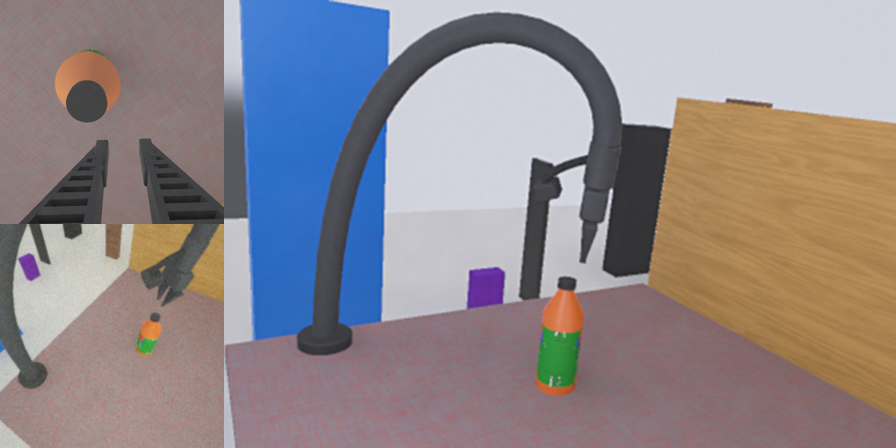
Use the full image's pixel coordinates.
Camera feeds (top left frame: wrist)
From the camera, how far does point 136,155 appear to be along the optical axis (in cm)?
37.7

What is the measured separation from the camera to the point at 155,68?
0.313m

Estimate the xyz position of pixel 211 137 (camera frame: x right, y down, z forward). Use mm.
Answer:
(223, 56, 380)

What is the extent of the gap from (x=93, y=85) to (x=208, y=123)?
1.076 feet

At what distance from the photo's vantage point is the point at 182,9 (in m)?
0.282

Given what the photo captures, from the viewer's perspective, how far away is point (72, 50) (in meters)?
0.289

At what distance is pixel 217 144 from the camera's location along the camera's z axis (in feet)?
1.277

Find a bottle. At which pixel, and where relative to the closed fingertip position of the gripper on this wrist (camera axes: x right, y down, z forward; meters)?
(88, 93), offset (-0.025, -0.035, 0.016)

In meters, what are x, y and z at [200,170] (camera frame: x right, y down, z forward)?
(0.214, 0.140, 0.412)

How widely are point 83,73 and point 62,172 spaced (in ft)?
0.936

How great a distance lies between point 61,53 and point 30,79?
68 mm

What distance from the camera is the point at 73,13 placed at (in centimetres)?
27.1

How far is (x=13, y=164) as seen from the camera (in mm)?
354

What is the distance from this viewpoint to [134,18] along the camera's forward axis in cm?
28.1
